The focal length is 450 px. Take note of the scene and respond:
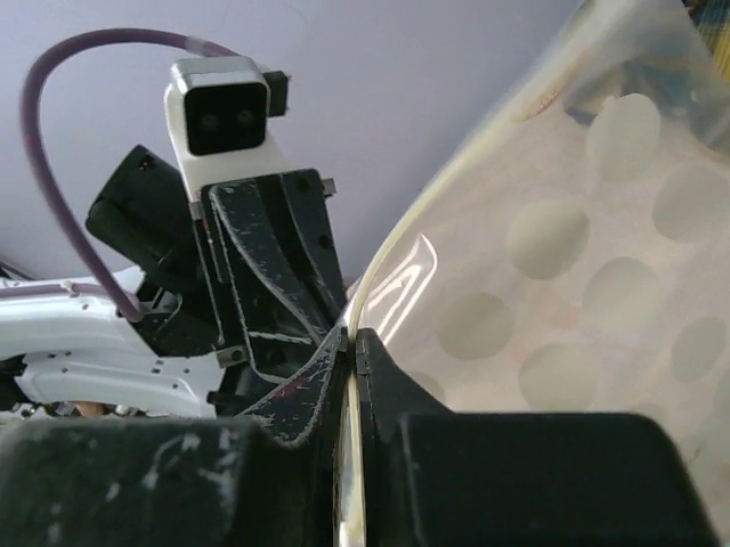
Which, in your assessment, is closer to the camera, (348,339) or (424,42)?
(348,339)

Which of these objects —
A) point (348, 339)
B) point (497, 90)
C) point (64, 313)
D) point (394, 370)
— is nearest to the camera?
point (394, 370)

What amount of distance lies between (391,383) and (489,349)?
0.099 m

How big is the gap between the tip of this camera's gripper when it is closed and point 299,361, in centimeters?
7.7

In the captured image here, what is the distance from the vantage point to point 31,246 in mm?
674

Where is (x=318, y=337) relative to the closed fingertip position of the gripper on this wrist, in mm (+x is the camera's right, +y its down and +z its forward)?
(-16, 6, 41)

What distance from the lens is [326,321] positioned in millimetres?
200

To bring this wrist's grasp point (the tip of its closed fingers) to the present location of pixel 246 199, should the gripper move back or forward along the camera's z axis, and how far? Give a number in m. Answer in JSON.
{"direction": "forward", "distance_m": 0.068}

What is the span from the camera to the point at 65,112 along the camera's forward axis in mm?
590

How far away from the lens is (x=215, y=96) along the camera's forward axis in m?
0.206

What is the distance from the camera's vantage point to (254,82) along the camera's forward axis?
0.690ft

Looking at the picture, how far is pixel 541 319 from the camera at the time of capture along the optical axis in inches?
7.30

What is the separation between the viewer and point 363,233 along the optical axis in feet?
2.400

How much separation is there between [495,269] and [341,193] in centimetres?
53.7

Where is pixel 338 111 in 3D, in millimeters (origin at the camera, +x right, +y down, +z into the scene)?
(-38, -236, 632)

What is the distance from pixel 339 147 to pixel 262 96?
1.489 ft

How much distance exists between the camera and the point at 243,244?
8.20 inches

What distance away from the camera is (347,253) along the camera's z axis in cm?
74.7

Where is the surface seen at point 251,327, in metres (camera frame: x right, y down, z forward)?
(-0.056, 0.025, 0.220)

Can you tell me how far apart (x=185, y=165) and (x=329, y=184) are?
7.5 cm

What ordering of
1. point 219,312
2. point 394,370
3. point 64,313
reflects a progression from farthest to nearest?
point 64,313
point 219,312
point 394,370

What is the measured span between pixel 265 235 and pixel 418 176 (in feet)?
1.692

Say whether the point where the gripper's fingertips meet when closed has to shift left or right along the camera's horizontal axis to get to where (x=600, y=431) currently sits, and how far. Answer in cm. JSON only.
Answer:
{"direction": "right", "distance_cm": 2.2}

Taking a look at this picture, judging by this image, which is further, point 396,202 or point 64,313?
point 396,202

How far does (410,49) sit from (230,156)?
1.531ft

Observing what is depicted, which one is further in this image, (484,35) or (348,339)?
(484,35)

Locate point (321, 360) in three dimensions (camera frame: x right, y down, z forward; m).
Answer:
(-0.011, 0.021, 0.110)
